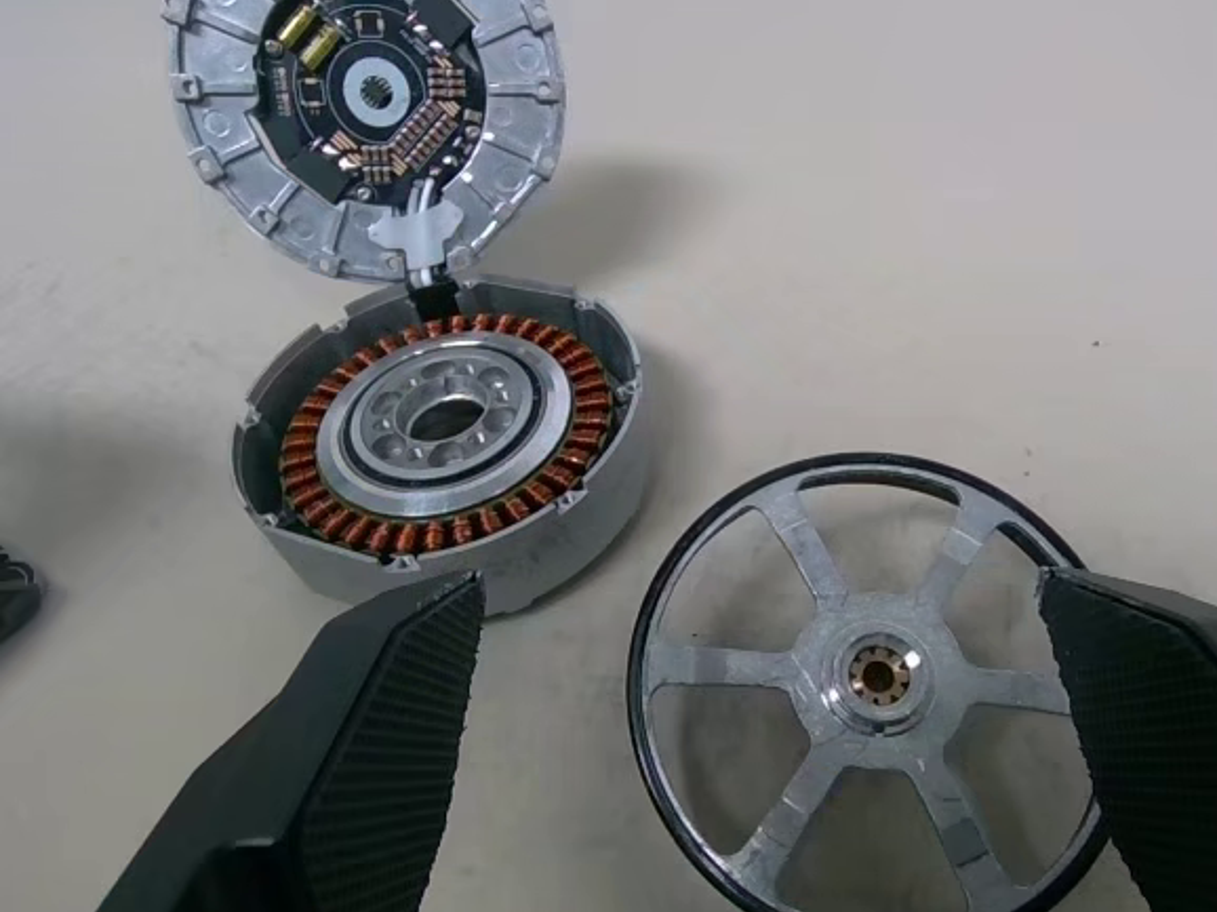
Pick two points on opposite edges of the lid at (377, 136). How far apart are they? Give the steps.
Real span: about 9.0 cm
Endpoints: (186, 136), (561, 136)
Span in pixels = 561 - 186 = 375 px
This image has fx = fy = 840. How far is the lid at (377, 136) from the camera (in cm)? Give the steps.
Distance = focal length * real span / span in pixels = 840 * 9.0 / 375 = 20.2 cm
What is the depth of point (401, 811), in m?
0.074
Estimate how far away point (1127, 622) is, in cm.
8.4
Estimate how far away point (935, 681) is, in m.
0.137
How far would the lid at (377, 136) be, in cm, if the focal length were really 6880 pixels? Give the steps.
Distance = focal length * real span / span in pixels = 6880 * 9.0 / 375 = 165.1 cm
